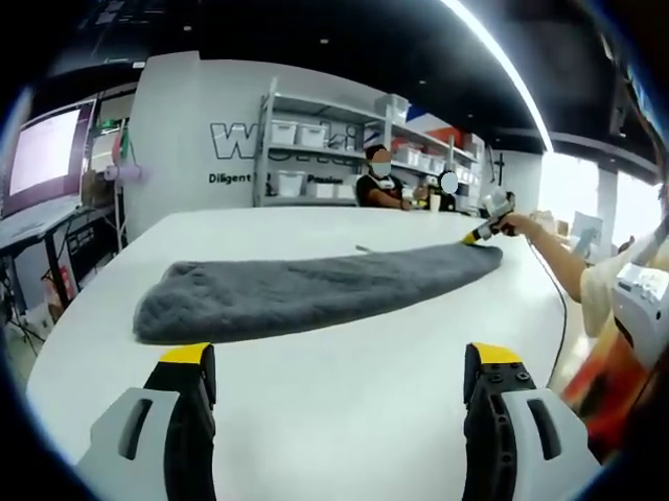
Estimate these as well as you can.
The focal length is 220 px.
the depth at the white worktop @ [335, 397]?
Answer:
The camera sees the white worktop @ [335, 397] at a depth of 13.7 centimetres.
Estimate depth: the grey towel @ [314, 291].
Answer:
The grey towel @ [314, 291] has a depth from the camera of 25.2 centimetres.
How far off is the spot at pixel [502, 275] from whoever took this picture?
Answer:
Seen from the camera, the spot at pixel [502, 275] lies at a depth of 39.6 centimetres.
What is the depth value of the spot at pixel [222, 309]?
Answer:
The spot at pixel [222, 309] sits 19.0 centimetres from the camera.
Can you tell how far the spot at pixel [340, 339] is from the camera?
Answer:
Seen from the camera, the spot at pixel [340, 339] lies at a depth of 20.5 centimetres.
